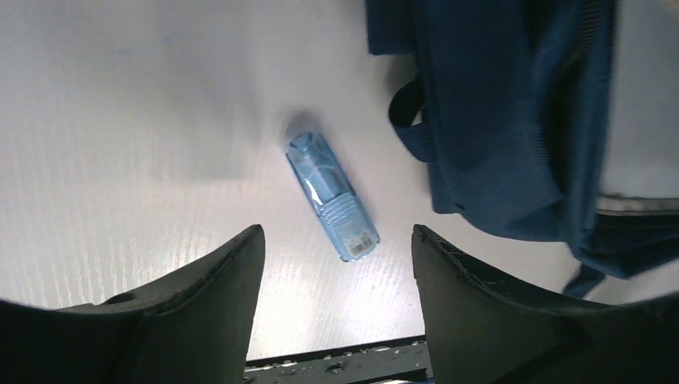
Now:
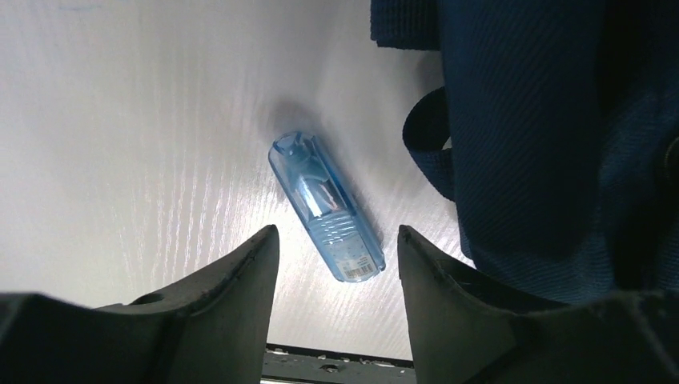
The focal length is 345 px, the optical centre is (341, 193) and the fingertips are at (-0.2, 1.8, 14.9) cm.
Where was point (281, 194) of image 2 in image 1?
[296, 185]
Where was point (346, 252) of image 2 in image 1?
[350, 230]
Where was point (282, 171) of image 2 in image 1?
[298, 165]
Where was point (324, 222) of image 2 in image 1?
[332, 205]
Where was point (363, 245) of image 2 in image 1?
[363, 220]
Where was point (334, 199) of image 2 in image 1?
[339, 183]
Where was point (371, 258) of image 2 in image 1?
[369, 231]
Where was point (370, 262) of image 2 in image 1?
[369, 236]
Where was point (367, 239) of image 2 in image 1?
[365, 214]
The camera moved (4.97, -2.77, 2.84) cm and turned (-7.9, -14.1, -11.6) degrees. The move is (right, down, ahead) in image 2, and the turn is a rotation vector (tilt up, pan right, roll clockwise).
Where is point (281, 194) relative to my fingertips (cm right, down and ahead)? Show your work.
Match in image 1: (296, 185)
Lens distortion: small
Without the rotation = (296, 185) rotated by (7.9, 14.1, 11.6) degrees = (388, 137)
Shift in x = 388 - 281 = 107 px
Pixels from centre = 388 - 341 = 47 px
Depth = (focal length × move right - pixels from centre × move ahead) / shift = (345 × 4.97 - 47 × 2.84) / 107 = (1714.65 - 133.48) / 107 = 1581.17 / 107 = 14.8 cm
Right of the camera = (x - centre x) × depth / focal length = (281 - 341) × 14.8 / 345 = -2.6 cm
Down from the camera = (y - centre y) × depth / focal length = (194 - 193) × 14.8 / 345 = 0.0 cm
From the fingertips = (right, down, depth) - fingertips = (-2.6, 0.0, 14.8) - (-0.2, 1.8, 14.9) = (-2.4, -1.8, -0.1) cm
Between the fingers? maybe
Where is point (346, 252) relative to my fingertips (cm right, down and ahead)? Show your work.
Match in image 1: (350, 230)
Lens distortion: small
Without the rotation = (350, 230) rotated by (7.9, 14.1, 11.6) degrees = (433, 193)
Shift in x = 433 - 346 = 87 px
Pixels from centre = 433 - 341 = 92 px
Depth = (focal length × move right - pixels from centre × move ahead) / shift = (345 × 4.97 - 92 × 2.84) / 87 = (1714.65 - 261.28) / 87 = 1453.37 / 87 = 16.7 cm
Right of the camera = (x - centre x) × depth / focal length = (346 - 341) × 16.7 / 345 = 0.2 cm
Down from the camera = (y - centre y) × depth / focal length = (252 - 193) × 16.7 / 345 = 2.9 cm
From the fingertips = (right, down, depth) - fingertips = (0.2, 2.9, 16.7) - (-0.2, 1.8, 14.9) = (0.4, 1.1, 1.8) cm
Between the fingers? no
